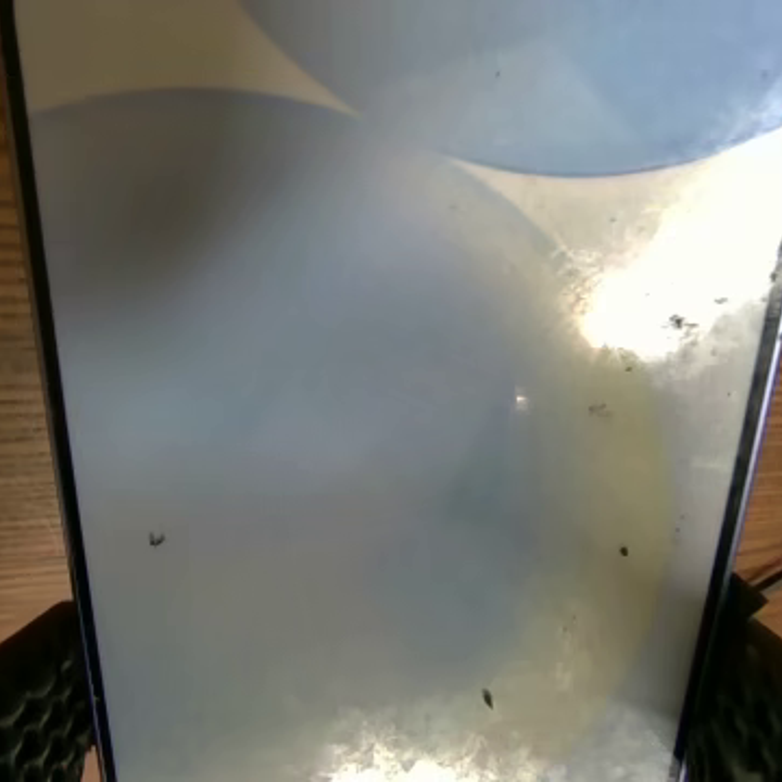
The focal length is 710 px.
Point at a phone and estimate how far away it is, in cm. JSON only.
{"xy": [418, 220], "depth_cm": 6.4}
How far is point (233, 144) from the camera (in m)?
0.06
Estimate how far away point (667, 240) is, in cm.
6.6
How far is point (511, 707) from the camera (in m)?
0.08
